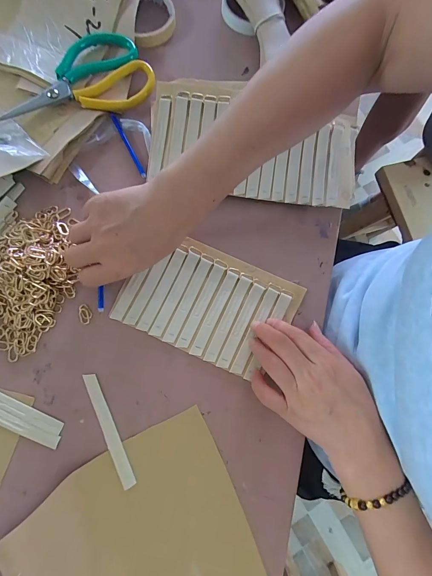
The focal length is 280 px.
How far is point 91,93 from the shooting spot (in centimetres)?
33.4

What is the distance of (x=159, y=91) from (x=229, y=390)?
0.352 meters

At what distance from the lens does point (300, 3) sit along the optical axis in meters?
0.365

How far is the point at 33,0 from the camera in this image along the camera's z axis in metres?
0.361

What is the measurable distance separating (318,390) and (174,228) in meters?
0.195

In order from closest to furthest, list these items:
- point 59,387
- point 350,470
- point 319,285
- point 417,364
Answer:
point 417,364
point 350,470
point 59,387
point 319,285

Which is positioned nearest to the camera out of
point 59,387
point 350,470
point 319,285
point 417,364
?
point 417,364

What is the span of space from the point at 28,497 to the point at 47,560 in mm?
54

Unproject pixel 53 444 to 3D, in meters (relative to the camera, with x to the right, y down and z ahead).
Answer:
(-0.160, 0.155, 0.277)

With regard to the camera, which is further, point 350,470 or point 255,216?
point 255,216

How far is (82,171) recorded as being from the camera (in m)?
0.334

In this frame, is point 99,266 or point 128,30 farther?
point 128,30

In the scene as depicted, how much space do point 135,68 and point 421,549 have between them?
1.860 ft

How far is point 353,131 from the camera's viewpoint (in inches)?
14.05

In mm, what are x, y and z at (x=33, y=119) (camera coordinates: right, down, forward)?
(-214, -197, 329)

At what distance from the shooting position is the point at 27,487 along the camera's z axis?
27.1 cm

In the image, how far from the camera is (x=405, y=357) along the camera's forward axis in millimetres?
215

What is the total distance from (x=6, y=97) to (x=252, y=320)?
1.273 feet

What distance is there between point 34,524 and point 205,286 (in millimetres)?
269

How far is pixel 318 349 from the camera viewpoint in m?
0.270

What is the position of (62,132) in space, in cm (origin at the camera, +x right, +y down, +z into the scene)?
(-18.3, -18.5, 33.5)

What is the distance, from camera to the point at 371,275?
0.316 meters

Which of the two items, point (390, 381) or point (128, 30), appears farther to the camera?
point (128, 30)
